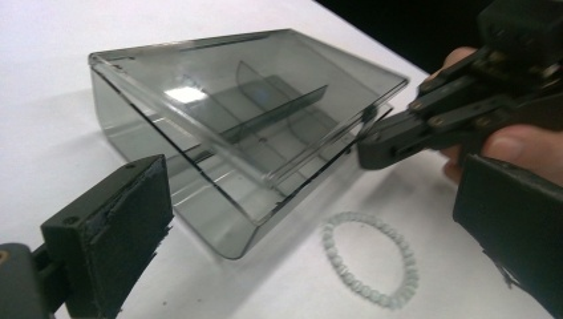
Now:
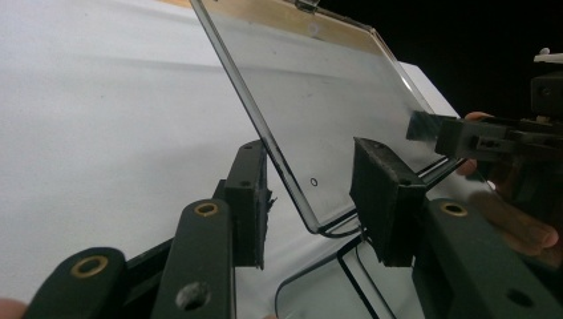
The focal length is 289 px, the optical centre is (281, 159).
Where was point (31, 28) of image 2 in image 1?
out of view
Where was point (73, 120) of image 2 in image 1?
out of view
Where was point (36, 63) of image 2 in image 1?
out of view
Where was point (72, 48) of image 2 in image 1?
out of view
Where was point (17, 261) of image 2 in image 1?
out of view
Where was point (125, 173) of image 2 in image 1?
out of view
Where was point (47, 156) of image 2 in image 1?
out of view
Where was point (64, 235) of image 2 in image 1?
out of view
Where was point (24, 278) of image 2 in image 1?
out of view
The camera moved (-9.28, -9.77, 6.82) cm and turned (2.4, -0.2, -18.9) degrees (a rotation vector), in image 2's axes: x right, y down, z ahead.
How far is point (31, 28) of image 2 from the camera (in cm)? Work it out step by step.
Match in image 1: out of view, so can't triangulate
Depth by eye ≈ 12.0 cm
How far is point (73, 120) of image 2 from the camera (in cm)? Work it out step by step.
Match in image 1: out of view, so can't triangulate
Depth by eye ≈ 10.9 cm
